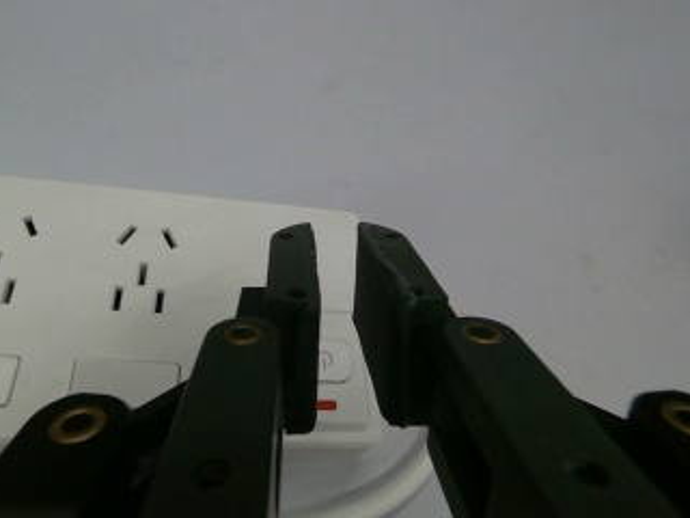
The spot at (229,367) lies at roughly 6.5 cm from the camera.
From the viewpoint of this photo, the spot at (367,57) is 26.8 cm away.
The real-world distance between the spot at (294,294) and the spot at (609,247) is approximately 21.5 cm.
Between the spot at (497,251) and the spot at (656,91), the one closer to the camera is the spot at (497,251).
